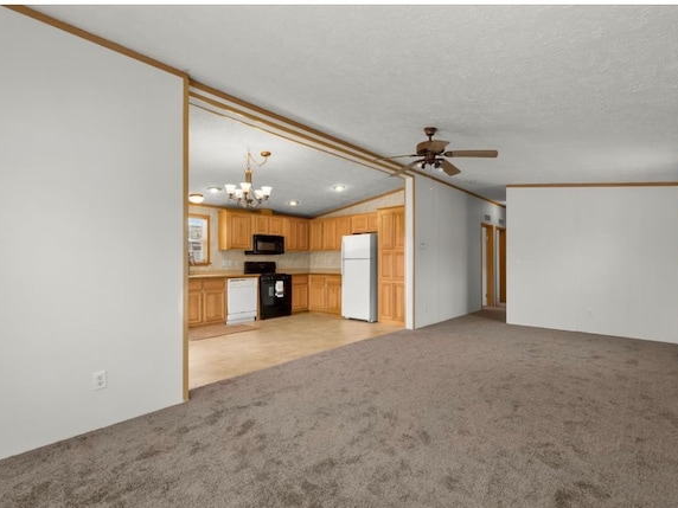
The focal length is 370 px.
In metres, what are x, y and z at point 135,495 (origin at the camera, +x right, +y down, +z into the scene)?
(-0.97, 1.16, 1.83)

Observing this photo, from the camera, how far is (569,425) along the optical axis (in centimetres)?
252

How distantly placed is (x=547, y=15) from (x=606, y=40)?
0.48 metres

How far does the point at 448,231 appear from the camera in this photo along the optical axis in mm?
6937

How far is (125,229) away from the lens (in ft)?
8.75

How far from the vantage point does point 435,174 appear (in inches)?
247

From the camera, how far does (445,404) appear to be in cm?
292

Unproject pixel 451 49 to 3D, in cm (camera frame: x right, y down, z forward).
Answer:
(72, -132, 238)

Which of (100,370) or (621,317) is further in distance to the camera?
(621,317)

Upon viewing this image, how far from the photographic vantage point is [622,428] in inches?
97.2

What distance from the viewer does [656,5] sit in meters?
1.79

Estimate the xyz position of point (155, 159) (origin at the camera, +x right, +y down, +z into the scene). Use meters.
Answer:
(-1.35, -0.71, 2.84)

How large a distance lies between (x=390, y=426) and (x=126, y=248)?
2210mm

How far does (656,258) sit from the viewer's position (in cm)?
531

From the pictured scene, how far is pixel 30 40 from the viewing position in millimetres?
2285

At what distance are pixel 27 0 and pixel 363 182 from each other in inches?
205

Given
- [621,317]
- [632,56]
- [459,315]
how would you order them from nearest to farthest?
[632,56], [621,317], [459,315]

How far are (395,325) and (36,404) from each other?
5161 mm

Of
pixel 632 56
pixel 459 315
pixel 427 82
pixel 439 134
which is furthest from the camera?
pixel 459 315

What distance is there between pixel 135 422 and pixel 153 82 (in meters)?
2.43

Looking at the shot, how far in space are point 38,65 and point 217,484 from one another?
8.56 ft

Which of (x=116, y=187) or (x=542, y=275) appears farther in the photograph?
(x=542, y=275)

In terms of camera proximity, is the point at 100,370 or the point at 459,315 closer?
the point at 100,370
